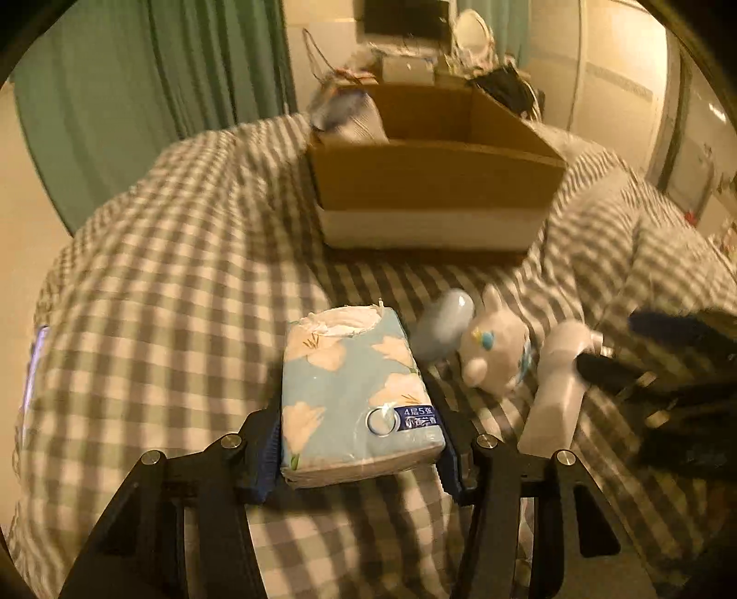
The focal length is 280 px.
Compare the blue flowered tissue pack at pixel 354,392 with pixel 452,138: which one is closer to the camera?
The blue flowered tissue pack at pixel 354,392 is nearer the lens.
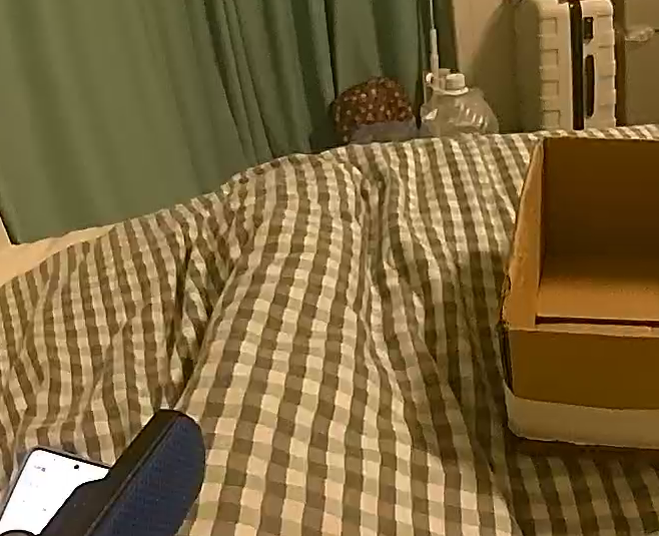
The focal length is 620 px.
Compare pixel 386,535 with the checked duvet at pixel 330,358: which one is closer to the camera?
Pixel 386,535 is nearer the lens.
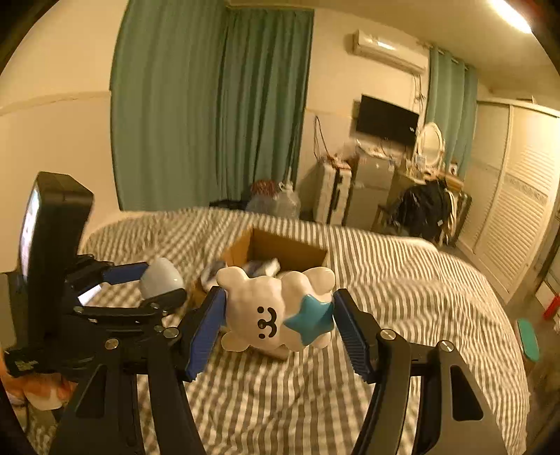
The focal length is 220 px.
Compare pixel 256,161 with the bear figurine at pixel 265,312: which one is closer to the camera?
The bear figurine at pixel 265,312 is nearer the lens.
